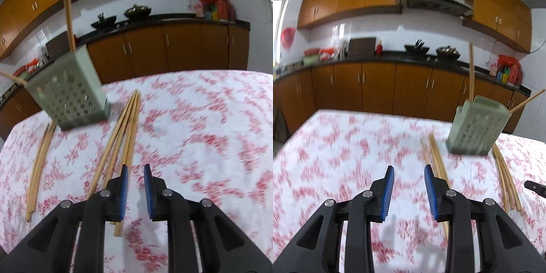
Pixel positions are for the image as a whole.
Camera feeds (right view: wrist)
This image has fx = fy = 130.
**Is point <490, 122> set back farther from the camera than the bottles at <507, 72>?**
no

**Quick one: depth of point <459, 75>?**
122cm

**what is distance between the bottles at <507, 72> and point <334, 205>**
230cm

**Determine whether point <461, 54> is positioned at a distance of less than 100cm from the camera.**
no

